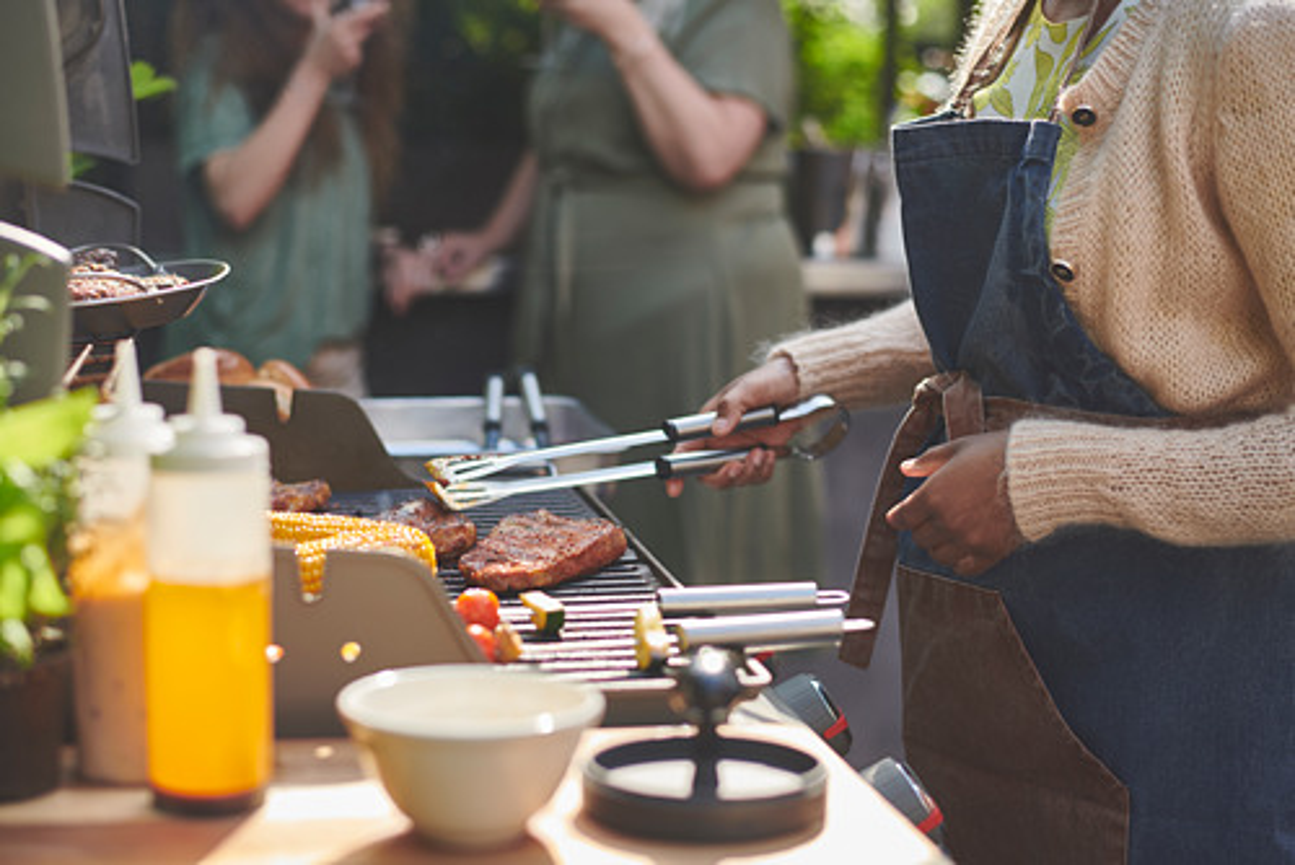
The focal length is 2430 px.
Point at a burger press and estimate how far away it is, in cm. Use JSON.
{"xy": [705, 770], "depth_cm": 131.1}
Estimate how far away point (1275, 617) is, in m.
1.71
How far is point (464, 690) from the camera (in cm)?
130.4
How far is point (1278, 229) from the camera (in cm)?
159.1
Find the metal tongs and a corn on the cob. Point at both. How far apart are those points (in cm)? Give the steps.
Metal tongs: pixel (672, 464), depth ≈ 193.2 cm
Corn on the cob: pixel (343, 537), depth ≈ 166.8 cm
Difference across the image ≈ 23.3 cm
Depth difference = 193.2 − 166.8 = 26.4 cm
Straight-line distance = √(difference across the image² + depth difference²) = √(23.3² + 26.4²) = 35.2 cm
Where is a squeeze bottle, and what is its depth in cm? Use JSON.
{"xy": [208, 609], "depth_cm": 125.0}
